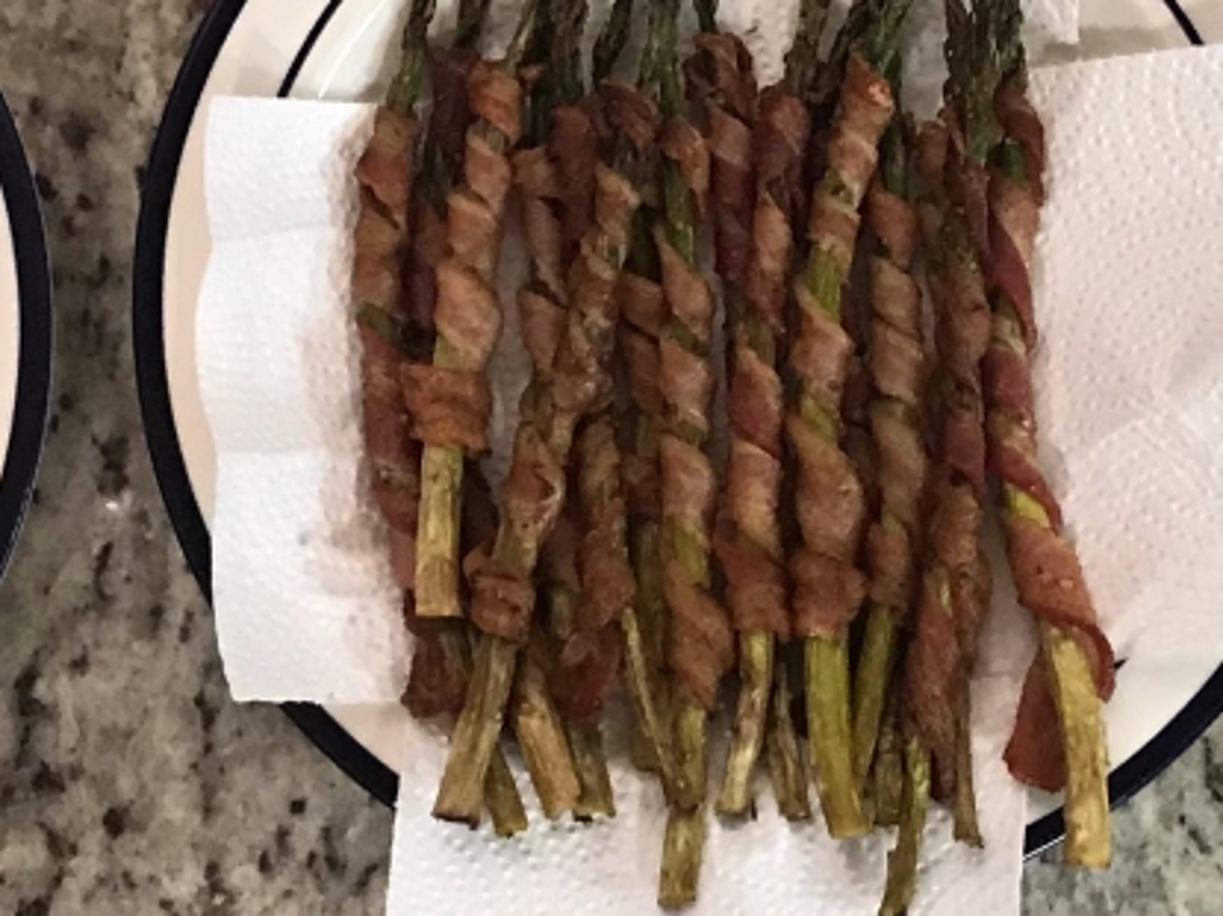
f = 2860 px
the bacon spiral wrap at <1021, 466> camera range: 63.8 cm
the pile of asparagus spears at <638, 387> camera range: 64.7 cm
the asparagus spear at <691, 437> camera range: 64.3 cm
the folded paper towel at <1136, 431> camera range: 64.4 cm
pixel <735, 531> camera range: 64.1 cm
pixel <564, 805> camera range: 64.0 cm
